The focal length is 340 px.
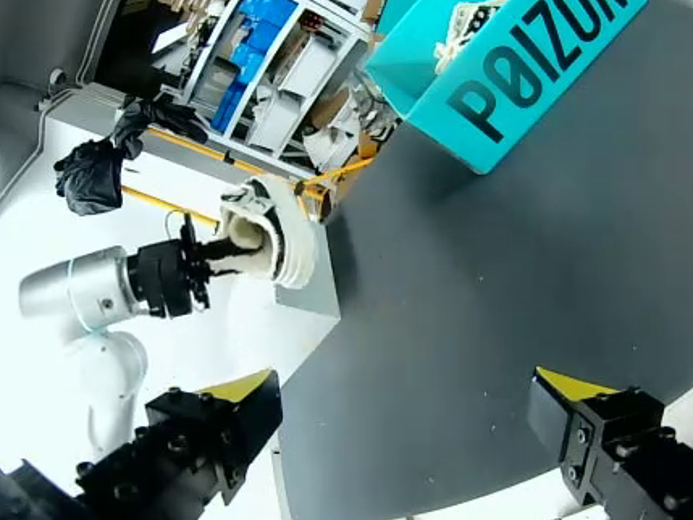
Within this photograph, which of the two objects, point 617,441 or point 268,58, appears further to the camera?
point 268,58

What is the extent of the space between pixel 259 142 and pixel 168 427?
2656mm

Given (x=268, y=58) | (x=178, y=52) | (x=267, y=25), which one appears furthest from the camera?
(x=178, y=52)

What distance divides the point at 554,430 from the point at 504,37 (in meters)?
0.39

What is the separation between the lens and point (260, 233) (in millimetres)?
434

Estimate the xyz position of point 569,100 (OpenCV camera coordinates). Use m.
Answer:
(0.281, -0.212, 0.337)

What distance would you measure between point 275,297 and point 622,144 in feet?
1.91

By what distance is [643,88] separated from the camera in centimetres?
24.0

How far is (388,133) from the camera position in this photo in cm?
198.5

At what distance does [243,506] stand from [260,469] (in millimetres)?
253

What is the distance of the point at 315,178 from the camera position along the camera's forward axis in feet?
8.12

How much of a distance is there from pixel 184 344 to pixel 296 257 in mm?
1500

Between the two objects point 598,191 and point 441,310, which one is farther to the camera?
point 441,310

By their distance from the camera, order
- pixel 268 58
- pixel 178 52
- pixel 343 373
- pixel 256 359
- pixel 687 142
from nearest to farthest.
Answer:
pixel 687 142
pixel 343 373
pixel 256 359
pixel 268 58
pixel 178 52

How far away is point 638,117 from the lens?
0.25 meters

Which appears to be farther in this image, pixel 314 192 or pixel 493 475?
pixel 314 192

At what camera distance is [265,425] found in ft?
0.34

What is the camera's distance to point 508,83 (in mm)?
338

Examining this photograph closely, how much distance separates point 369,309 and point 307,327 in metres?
0.15

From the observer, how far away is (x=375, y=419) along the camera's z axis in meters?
0.50

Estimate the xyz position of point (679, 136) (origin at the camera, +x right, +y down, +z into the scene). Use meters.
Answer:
(0.329, -0.130, 0.201)

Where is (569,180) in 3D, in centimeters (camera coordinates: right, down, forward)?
(25.1, -9.3, 32.1)

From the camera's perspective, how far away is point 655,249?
0.713 feet
